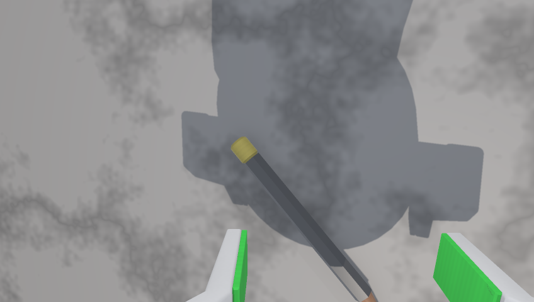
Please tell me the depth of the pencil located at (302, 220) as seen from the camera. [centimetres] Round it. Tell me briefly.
The range from the camera to the pencil located at (302, 220) is 14 centimetres.
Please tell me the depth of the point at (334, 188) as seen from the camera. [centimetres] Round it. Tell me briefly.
The range from the camera to the point at (334, 188) is 14 centimetres.
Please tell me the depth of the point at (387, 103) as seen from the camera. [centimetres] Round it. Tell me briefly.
The range from the camera to the point at (387, 103) is 13 centimetres.
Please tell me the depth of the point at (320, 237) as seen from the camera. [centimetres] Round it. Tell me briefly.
The range from the camera to the point at (320, 237) is 14 centimetres.
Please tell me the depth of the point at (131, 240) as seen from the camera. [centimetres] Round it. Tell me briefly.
The range from the camera to the point at (131, 240) is 17 centimetres.
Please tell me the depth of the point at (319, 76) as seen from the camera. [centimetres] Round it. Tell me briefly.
The range from the camera to the point at (319, 76) is 14 centimetres.
